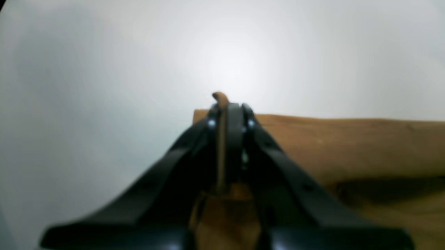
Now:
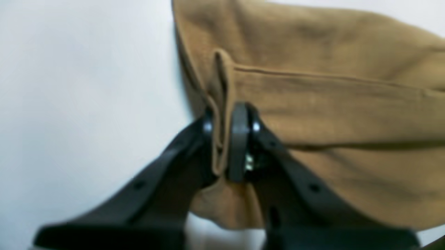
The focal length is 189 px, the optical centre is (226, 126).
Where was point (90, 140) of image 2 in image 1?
hidden
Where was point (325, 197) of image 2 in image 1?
on the gripper
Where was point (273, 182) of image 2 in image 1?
on the gripper
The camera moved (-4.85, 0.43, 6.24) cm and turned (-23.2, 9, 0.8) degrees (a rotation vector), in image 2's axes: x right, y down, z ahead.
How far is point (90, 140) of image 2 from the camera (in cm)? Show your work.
Match in image 1: hidden, so can't triangulate
Estimated depth ~ 12.0 cm
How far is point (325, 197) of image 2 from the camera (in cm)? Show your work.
Match in image 1: it moves with the camera, so can't triangulate
Estimated depth ~ 6.0 cm
